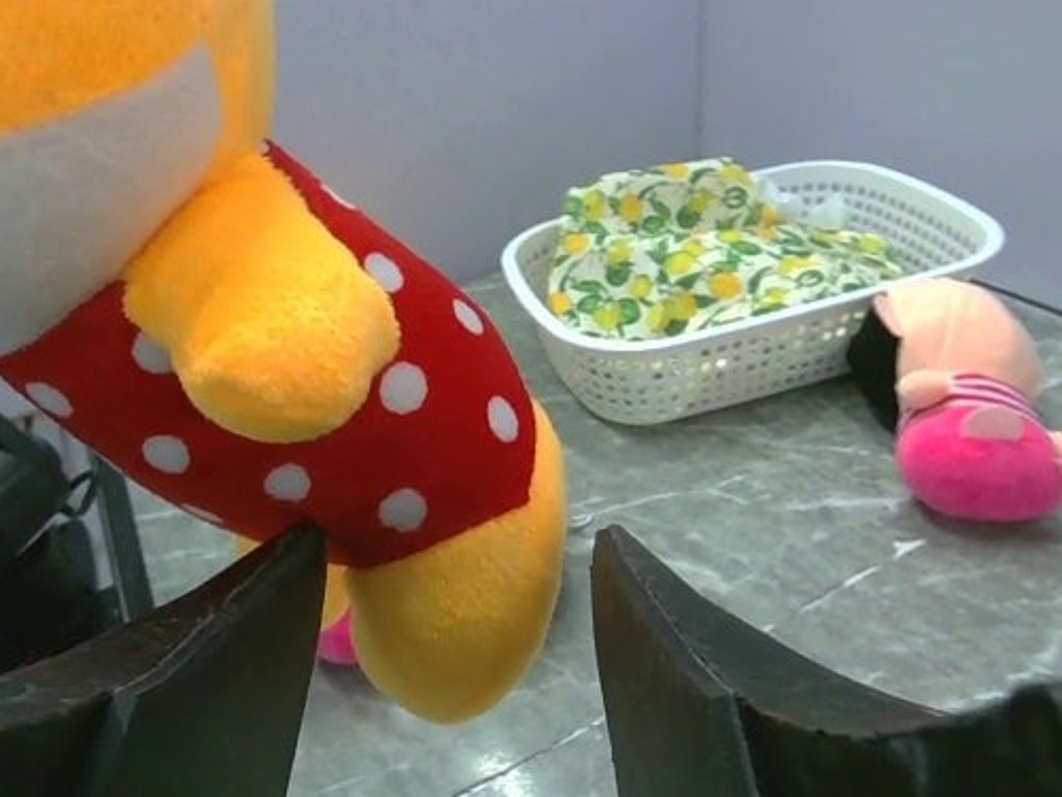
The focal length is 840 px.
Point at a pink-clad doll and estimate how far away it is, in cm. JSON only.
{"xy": [980, 460], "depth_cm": 46.2}
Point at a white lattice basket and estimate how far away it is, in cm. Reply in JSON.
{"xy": [672, 379], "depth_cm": 57.6}
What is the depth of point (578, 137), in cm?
87.8
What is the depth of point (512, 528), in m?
0.146
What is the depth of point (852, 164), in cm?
74.3
